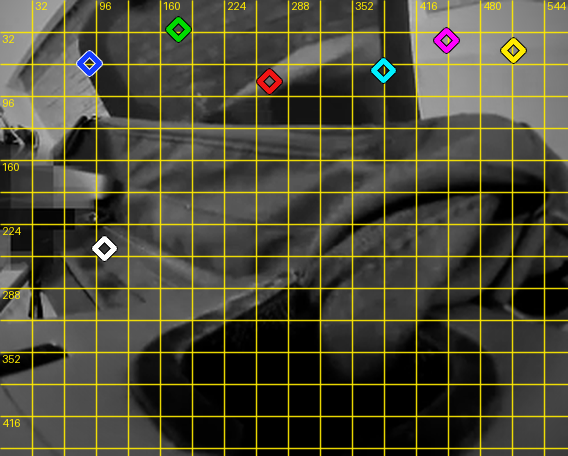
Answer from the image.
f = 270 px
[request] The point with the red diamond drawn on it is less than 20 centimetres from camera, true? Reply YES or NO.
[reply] NO
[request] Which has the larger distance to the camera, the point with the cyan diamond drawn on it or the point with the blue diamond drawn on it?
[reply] The point with the blue diamond drawn on it
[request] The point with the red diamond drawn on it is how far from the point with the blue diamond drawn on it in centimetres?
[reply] 31.5 centimetres
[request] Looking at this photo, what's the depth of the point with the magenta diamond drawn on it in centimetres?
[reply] 33.0 centimetres
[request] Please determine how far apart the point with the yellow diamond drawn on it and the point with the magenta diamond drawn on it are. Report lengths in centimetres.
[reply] 13.3 centimetres
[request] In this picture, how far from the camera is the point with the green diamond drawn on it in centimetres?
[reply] 30.5 centimetres
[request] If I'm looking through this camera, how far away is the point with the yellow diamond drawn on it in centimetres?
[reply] 23.5 centimetres
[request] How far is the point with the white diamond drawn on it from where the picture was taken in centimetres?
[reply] 22.4 centimetres
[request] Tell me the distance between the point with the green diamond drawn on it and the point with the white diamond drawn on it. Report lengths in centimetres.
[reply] 30.4 centimetres
